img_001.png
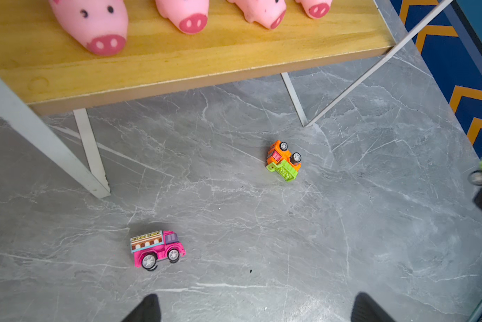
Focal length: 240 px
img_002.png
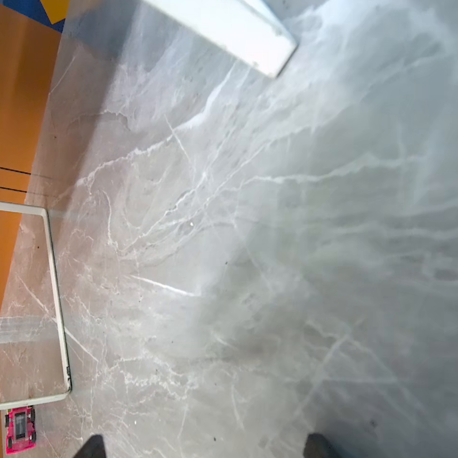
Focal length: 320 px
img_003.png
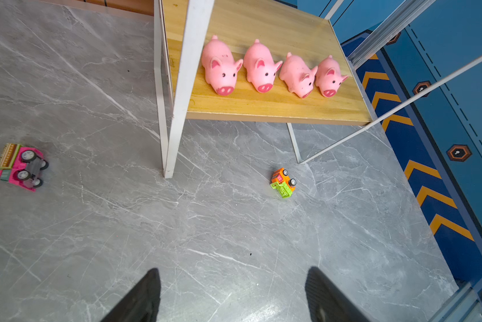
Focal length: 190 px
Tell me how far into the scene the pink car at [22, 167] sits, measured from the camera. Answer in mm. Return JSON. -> {"value_mm": 222}
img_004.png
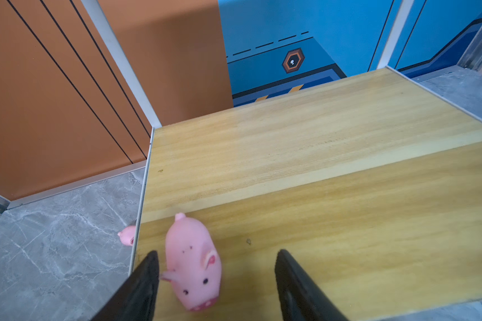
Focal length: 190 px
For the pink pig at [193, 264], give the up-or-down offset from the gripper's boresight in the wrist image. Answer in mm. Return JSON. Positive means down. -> {"down_mm": 7}
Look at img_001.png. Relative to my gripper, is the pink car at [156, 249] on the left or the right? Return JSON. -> {"value": "left"}
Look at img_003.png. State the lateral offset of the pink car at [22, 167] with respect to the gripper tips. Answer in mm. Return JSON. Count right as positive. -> {"right_mm": -243}
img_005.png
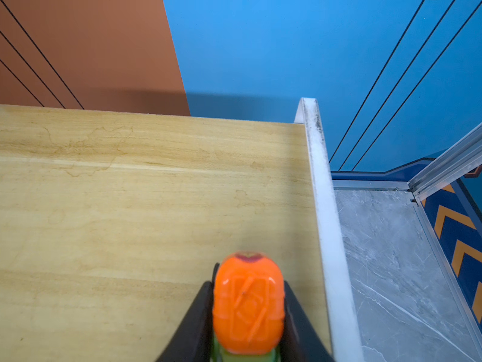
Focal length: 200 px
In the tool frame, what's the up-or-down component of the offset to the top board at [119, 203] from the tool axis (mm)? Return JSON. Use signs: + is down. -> {"down_mm": -10}
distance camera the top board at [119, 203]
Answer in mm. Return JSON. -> {"value_mm": 137}
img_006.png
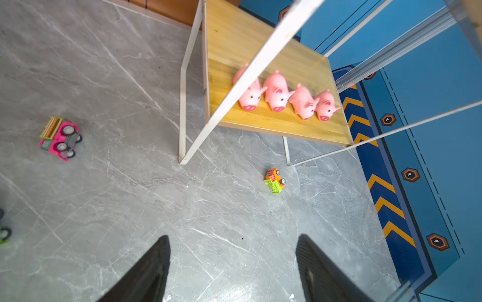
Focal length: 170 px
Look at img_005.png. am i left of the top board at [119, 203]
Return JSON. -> {"value": false}
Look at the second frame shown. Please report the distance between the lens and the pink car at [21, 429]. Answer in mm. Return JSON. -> {"value_mm": 377}
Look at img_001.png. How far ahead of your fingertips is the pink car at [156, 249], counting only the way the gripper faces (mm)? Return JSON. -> {"value_mm": 116}
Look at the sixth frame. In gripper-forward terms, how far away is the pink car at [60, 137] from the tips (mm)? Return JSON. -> {"value_mm": 146}
